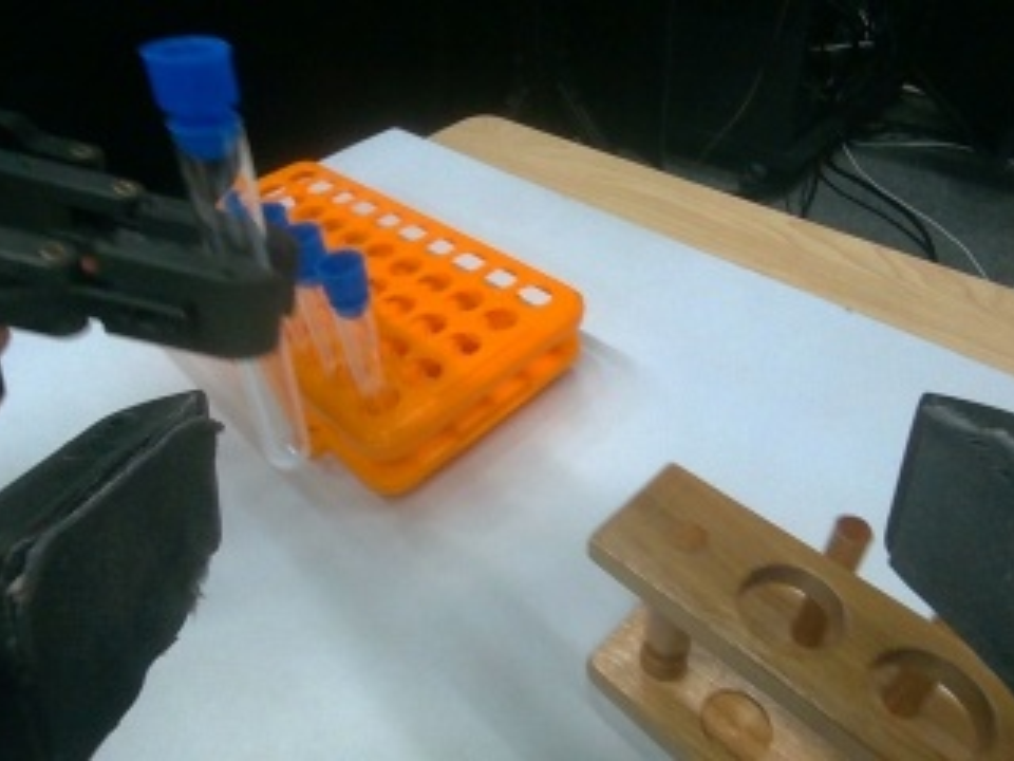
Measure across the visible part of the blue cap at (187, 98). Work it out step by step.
Physical size ~ 1.6 cm
Edges: (156, 104), (237, 89)
Size in the image = sqrt((237 - 156)**2 + (104 - 89)**2) = 82 px
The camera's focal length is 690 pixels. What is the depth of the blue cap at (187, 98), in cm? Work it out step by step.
Depth = focal length * physical size / size in the image = 690 * 1.6 / 82 = 13.5 cm
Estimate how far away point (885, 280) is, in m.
0.40
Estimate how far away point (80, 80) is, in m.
0.90
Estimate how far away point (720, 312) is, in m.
0.36
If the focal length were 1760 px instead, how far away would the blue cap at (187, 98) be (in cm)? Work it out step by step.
Depth = focal length * physical size / size in the image = 1760 * 1.6 / 82 = 34.3 cm
